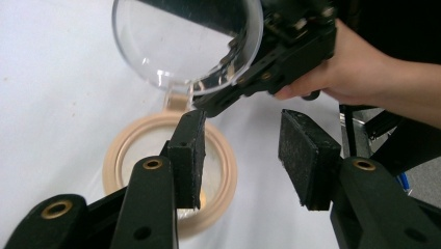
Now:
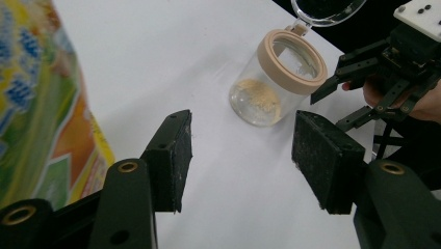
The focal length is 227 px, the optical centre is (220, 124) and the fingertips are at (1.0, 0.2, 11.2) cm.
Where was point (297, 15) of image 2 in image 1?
[165, 87]
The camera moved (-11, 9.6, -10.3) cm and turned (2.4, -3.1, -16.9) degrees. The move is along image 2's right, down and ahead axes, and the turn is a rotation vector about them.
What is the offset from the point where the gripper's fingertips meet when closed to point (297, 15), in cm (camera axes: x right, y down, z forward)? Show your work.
Same point in image 1: (165, 87)
Lens distortion: small
With the camera's turn undone = (165, 87) rotated by (-2.4, 3.1, 16.9) degrees = (189, 85)
Shift in x = 189 - 297 = -108 px
Pixels from centre = 189 - 220 = -31 px
Depth = (focal length * move right - pixels from centre * move ahead) / shift = (227 * (-11) - (-31) * (-10.3)) / (-108) = (-2497 - 319.3) / (-108) = -2816.3 / (-108) = 26.1 cm
Right of the camera: about 9.0 cm
Down from the camera: about -12.8 cm
From the fingertips = (right, down, depth) - fingertips = (9.0, -12.8, 26.1) - (1.0, 0.2, 11.2) = (8.0, -13.0, 14.9) cm
Between the fingers? no
